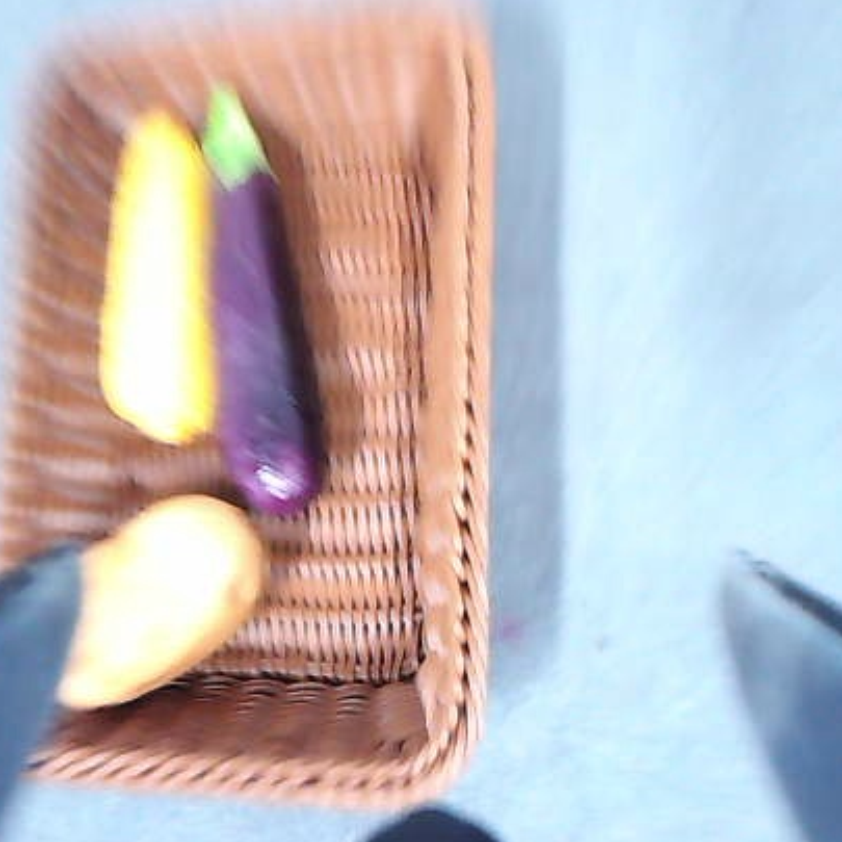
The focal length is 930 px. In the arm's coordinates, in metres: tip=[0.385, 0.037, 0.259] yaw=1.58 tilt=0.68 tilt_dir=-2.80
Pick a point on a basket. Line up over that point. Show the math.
Basket: pixel (396, 319)
Where the gripper would land: (573, 615)
Offset right in the picture ≈ -0.068 m
Offset up in the picture ≈ 0.121 m
Picture right, in the arm's axes = (cos(yaw), sin(yaw)) = (cos(1.58), sin(1.58)) = (-0.009, 1.000)
Picture up, in the arm's axes = (-sin(yaw), cos(yaw)) = (-1.000, -0.009)
Move = offset right * picture right + offset up * picture up = -0.068 * (-0.009, 1.000) + 0.121 * (-1.000, -0.009) = (-0.120, -0.069) m
Goal = tip + move = (0.385, 0.037) + (-0.120, -0.069) = (0.265, -0.032) m
Length of the move = sqrt((-0.120)^2 + (-0.069)^2) = 0.138 m
Lined up already (within 0.02 m)? 0.138 >= 0.02, so no
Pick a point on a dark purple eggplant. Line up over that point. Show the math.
Dark purple eggplant: pixel (267, 389)
Where the gripper would land: (573, 615)
Offset right in the picture ≈ -0.108 m
Offset up in the picture ≈ 0.082 m
Picture right, in the arm's axes = (cos(yaw), sin(yaw)) = (cos(1.58), sin(1.58)) = (-0.009, 1.000)
Picture up, in the arm's axes = (-sin(yaw), cos(yaw)) = (-1.000, -0.009)
Move = offset right * picture right + offset up * picture up = -0.108 * (-0.009, 1.000) + 0.082 * (-1.000, -0.009) = (-0.081, -0.109) m
Goal = tip + move = (0.385, 0.037) + (-0.081, -0.109) = (0.304, -0.072) m
Length of the move = sqrt((-0.081)^2 + (-0.109)^2) = 0.136 m
Lined up already (within 0.02 m)? 0.136 >= 0.02, so no
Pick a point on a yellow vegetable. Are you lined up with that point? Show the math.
Yellow vegetable: pixel (156, 337)
Where the gripper would land: (573, 615)
Offset right in the picture ≈ -0.153 m
Offset up in the picture ≈ 0.103 m
Picture right, in the arm's axes = (cos(yaw), sin(yaw)) = (cos(1.58), sin(1.58)) = (-0.009, 1.000)
Picture up, in the arm's axes = (-sin(yaw), cos(yaw)) = (-1.000, -0.009)
Move = offset right * picture right + offset up * picture up = -0.153 * (-0.009, 1.000) + 0.103 * (-1.000, -0.009) = (-0.102, -0.154) m
Goal = tip + move = (0.385, 0.037) + (-0.102, -0.154) = (0.283, -0.117) m
Length of the move = sqrt((-0.102)^2 + (-0.154)^2) = 0.185 m
Lined up (within 0.02 m)? 0.185 >= 0.02, so no
